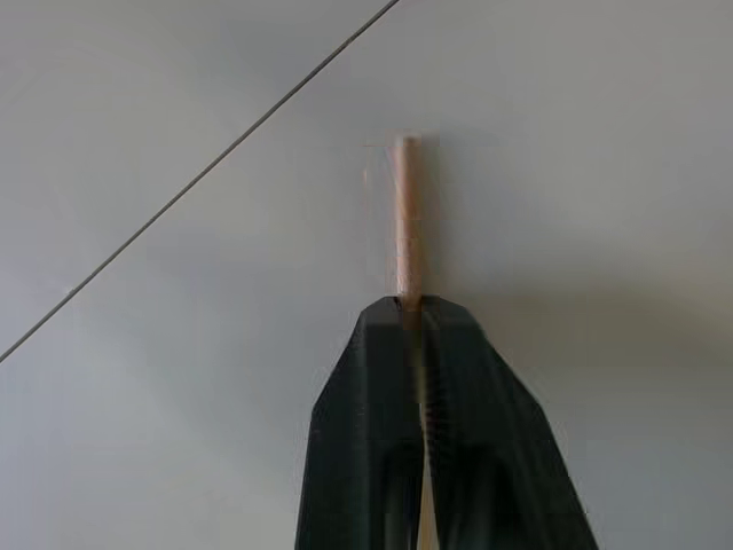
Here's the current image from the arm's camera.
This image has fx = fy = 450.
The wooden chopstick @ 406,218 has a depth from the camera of 10 cm.
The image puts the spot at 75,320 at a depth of 12 cm.
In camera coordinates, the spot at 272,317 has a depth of 11 cm.
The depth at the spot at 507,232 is 10 cm.
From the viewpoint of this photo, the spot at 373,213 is 10 cm away.
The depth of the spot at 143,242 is 12 cm.
